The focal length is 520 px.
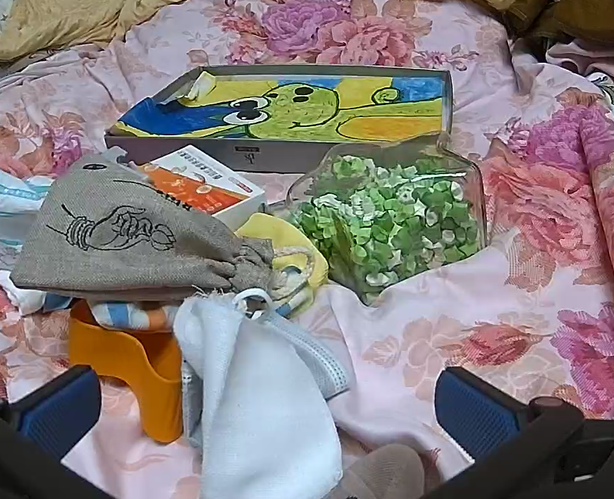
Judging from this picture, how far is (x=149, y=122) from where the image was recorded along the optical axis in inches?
23.04

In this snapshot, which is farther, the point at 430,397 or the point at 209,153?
the point at 209,153

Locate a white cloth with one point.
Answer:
(262, 402)

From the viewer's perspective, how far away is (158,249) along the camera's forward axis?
26.8 centimetres

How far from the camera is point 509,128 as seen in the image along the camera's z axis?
493 mm

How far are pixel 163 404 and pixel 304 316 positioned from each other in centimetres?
10.4

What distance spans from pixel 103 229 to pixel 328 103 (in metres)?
0.43

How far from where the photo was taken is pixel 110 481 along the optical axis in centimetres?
22.7

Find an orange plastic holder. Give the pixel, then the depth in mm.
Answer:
(136, 360), 257 mm

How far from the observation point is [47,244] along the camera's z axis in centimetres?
24.5

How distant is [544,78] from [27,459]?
24.71 inches

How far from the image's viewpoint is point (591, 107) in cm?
45.6

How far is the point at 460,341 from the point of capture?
0.979 ft

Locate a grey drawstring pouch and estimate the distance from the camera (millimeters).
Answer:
(136, 234), 263 millimeters

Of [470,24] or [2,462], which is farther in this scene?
[470,24]

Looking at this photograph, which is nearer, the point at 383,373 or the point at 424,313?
the point at 383,373

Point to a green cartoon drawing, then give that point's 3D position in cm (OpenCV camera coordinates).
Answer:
(296,107), at (-1.2, -17.3, 62.5)

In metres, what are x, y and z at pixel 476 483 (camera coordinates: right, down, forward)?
(0.024, 0.032, 0.065)

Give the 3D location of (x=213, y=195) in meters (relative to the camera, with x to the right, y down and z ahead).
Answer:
(-0.072, -0.042, 0.400)

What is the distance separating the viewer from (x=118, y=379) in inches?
11.12

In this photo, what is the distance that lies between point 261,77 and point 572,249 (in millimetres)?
488
